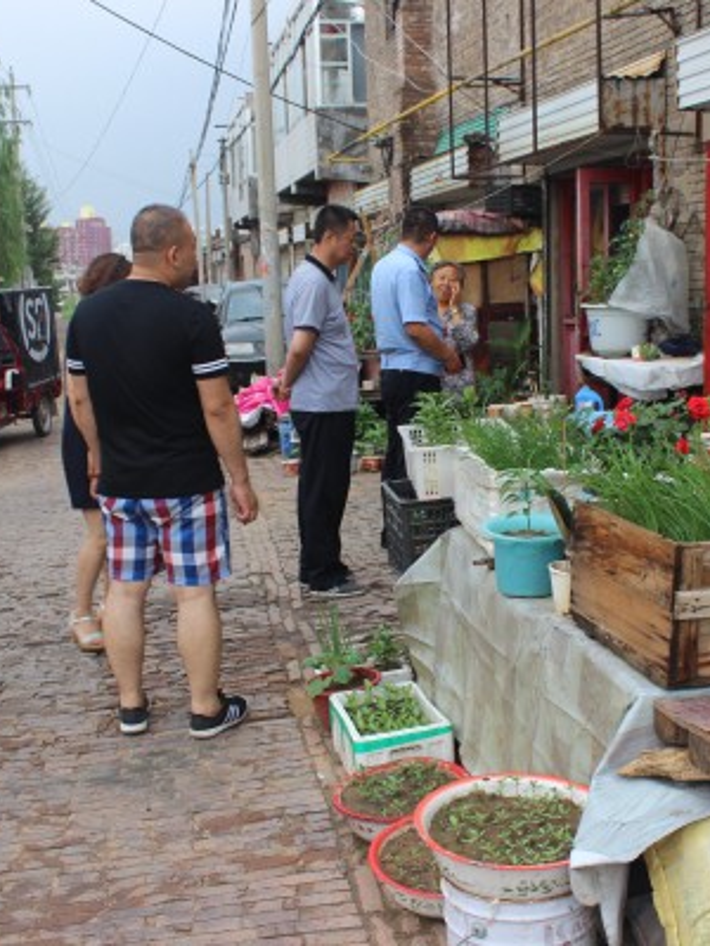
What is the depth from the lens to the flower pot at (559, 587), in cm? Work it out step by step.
Edges: (558, 560), (562, 615)
Actual span parallel to the image plane ≈ 16.7 cm
Apparent span = √((562 − 558)² + (615 − 560)²) = 55 px
Focal length ≈ 1190 px
Depth = focal length × actual span ÷ apparent span = 1190 × 16.7 ÷ 55 = 361.3 cm
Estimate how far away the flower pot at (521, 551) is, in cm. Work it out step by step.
Edges: (526, 513), (527, 599)
Actual span parallel to the image plane ≈ 28.0 cm
Apparent span = √((527 − 526)² + (599 − 513)²) = 86 px
Depth = focal length × actual span ÷ apparent span = 1190 × 28.0 ÷ 86 = 387.4 cm
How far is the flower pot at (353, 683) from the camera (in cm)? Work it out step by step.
Edges: (372, 666), (317, 723)
Actual span parallel to the image plane ≈ 31.8 cm
Apparent span = √((372 − 317)² + (723 − 666)²) = 79 px
Depth = focal length × actual span ÷ apparent span = 1190 × 31.8 ÷ 79 = 479.0 cm
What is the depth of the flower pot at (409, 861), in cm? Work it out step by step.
Edges: (385, 826), (439, 919)
Actual span parallel to the image plane ≈ 29.5 cm
Apparent span = √((439 − 385)² + (919 − 826)²) = 108 px
Depth = focal length × actual span ÷ apparent span = 1190 × 29.5 ÷ 108 = 325.0 cm
